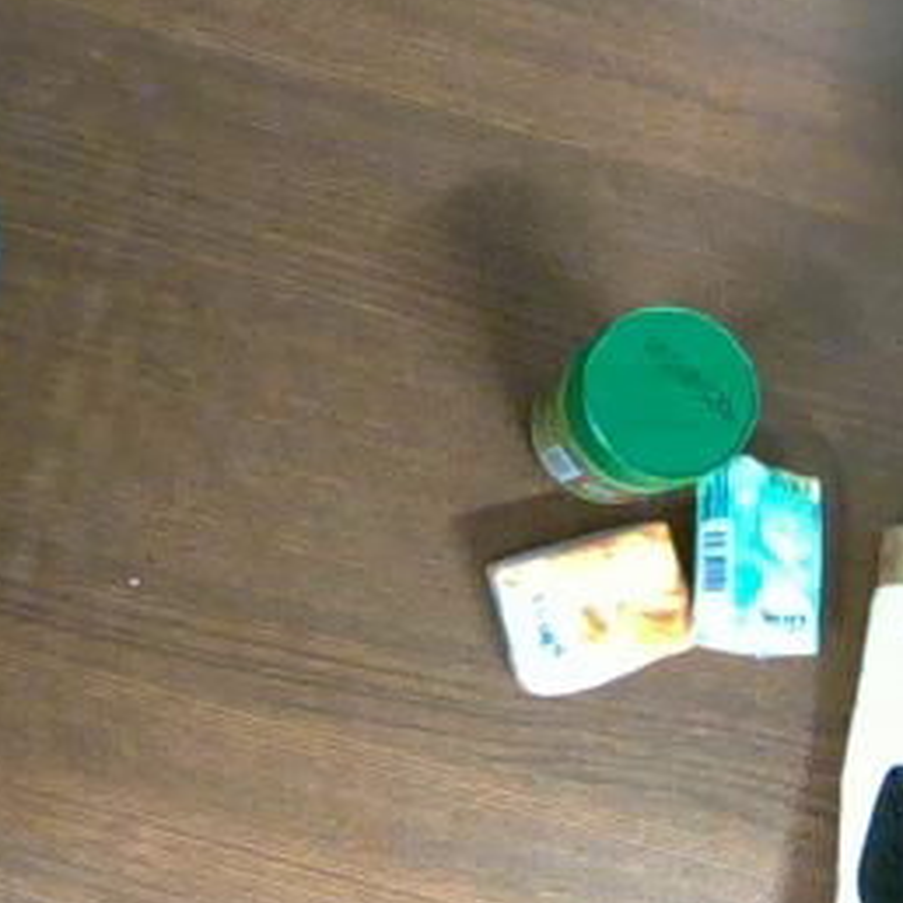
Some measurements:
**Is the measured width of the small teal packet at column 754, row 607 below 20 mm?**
no

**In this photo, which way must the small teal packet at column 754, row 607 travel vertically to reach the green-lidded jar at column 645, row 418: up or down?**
up

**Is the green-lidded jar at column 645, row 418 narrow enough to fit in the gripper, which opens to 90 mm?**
yes

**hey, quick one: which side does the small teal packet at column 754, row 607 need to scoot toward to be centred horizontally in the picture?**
left

